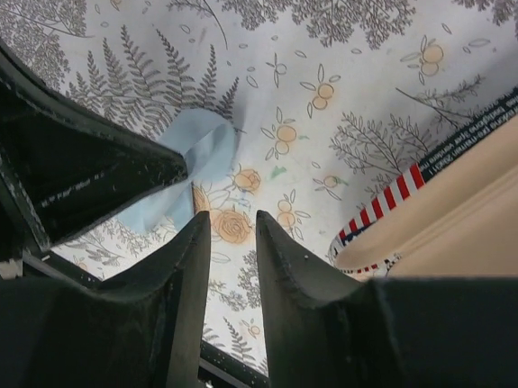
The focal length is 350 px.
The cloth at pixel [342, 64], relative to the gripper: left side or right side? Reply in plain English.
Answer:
For alignment with the cloth at pixel [342, 64], the direction of travel is right.
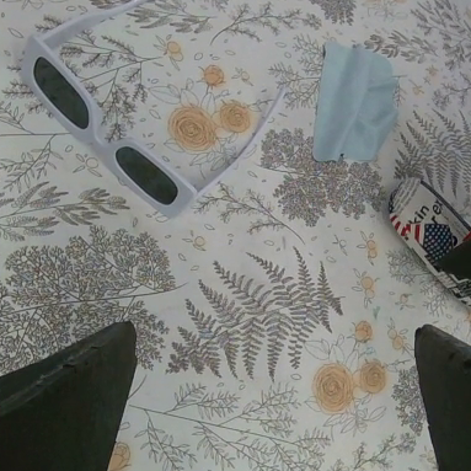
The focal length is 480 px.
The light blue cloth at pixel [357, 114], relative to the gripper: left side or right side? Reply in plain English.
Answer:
For alignment with the light blue cloth at pixel [357, 114], the direction of travel is right.
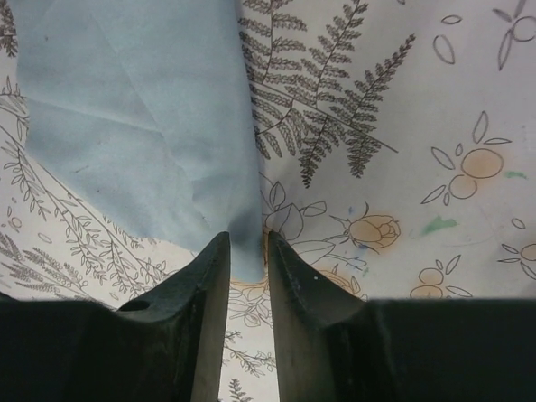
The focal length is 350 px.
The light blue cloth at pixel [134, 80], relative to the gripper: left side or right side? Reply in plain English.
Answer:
For alignment with the light blue cloth at pixel [134, 80], the direction of travel is left.
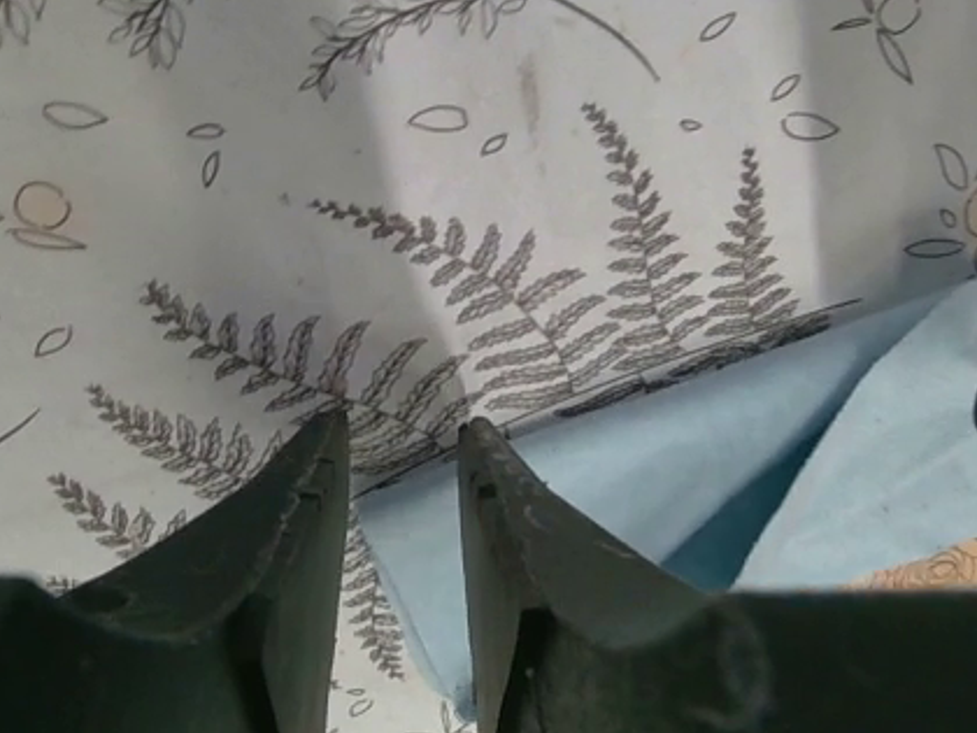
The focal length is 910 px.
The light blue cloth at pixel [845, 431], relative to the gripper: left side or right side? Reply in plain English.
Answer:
For alignment with the light blue cloth at pixel [845, 431], the direction of travel is right.
